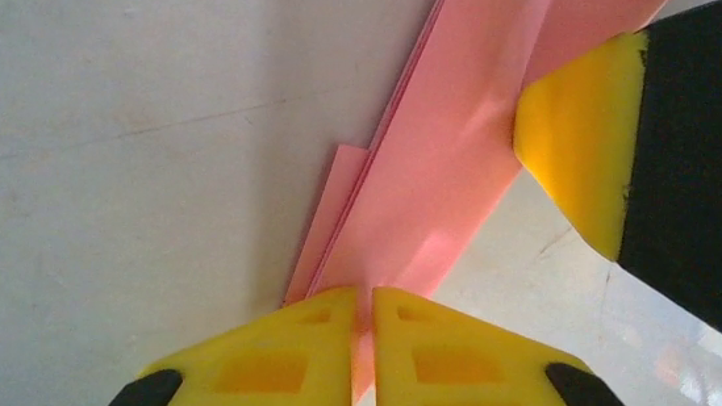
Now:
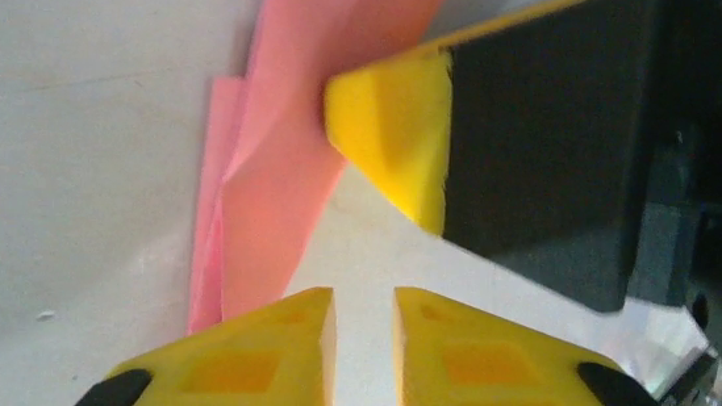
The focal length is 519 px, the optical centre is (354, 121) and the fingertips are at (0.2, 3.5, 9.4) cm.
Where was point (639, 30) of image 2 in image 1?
out of view
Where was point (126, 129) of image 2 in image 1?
[236, 178]
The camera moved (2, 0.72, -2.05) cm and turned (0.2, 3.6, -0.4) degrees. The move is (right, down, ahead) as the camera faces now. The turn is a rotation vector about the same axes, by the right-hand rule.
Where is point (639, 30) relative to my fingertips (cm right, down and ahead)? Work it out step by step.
Match in image 1: out of view, so can't triangulate
Depth by eye ≈ 7.6 cm
Right of the camera = (x − centre x) × depth / focal length = (639 − 354) × 7.6 / 519 = 4.2 cm
Down from the camera = (y − centre y) × depth / focal length = (30 − 121) × 7.6 / 519 = -1.3 cm
From the fingertips = (right, down, depth) − fingertips = (4.2, -1.3, 7.6) − (0.2, 3.5, 9.4) = (4.0, -4.8, -1.8) cm
Between the fingers? no
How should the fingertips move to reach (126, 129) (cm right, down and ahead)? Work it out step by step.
Match in image 1: (236, 178)
Lens distortion: small
Corrected for the turn = (236, 178) rotated by (-0.2, -3.6, 0.4) degrees = (201, 180)
Parallax in x = 201 − 126 = 75 px
Pixels from centre = 201 − 354 = -153 px
Depth = (focal length × move right − pixels from centre × move ahead) / parallax = (519 × 2 − (-153) × (-2.05)) / 75 = (1038 − 313.65) / 75 = 724.35 / 75 = 9.7 cm
Right of the camera = (x − centre x) × depth / focal length = (126 − 354) × 9.7 / 519 = -4.3 cm
Down from the camera = (y − centre y) × depth / focal length = (129 − 121) × 9.7 / 519 = 0.1 cm
From the fingertips = (right, down, depth) − fingertips = (-4.3, 0.1, 9.7) − (0.2, 3.5, 9.4) = (-4.5, -3.4, 0.3) cm
Between the fingers? no
